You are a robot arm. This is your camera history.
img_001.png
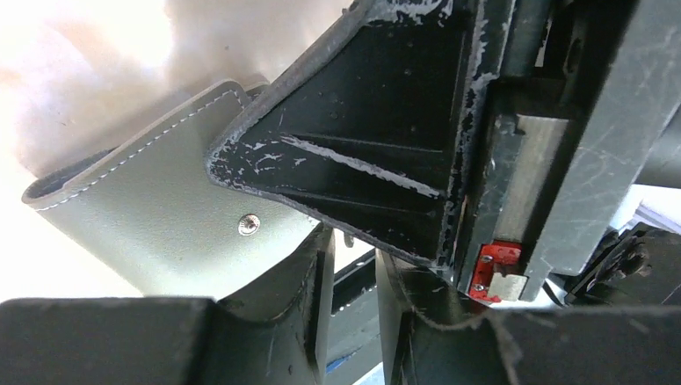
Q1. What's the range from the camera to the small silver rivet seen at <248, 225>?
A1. The camera is 148 millimetres from the small silver rivet seen at <248, 225>.

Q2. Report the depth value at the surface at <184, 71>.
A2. Somewhere near 121 millimetres.

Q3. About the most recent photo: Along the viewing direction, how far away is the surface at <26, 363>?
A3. Estimated at 31 millimetres.

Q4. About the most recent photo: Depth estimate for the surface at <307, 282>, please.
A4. I'd say 95 millimetres.

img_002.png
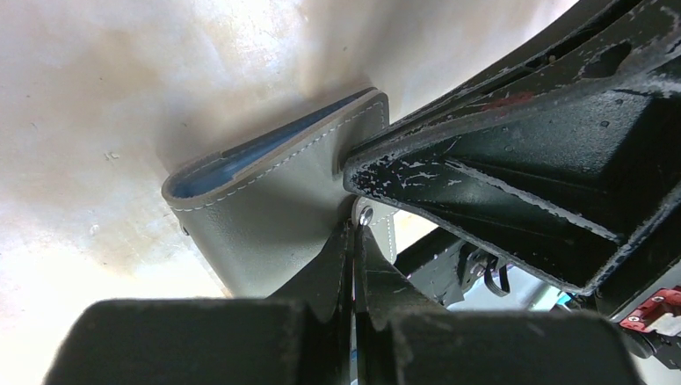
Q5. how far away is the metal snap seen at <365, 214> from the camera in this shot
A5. The depth is 158 millimetres.

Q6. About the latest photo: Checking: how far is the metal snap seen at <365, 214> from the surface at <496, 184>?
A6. Straight line: 65 millimetres.

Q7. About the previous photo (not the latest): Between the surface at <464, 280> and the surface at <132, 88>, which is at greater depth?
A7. The surface at <132, 88> is the farther one.

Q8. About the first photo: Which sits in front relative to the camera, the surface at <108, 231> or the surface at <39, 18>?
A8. The surface at <39, 18> is closer to the camera.

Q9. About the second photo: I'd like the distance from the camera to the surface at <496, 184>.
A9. The camera is 102 millimetres from the surface at <496, 184>.

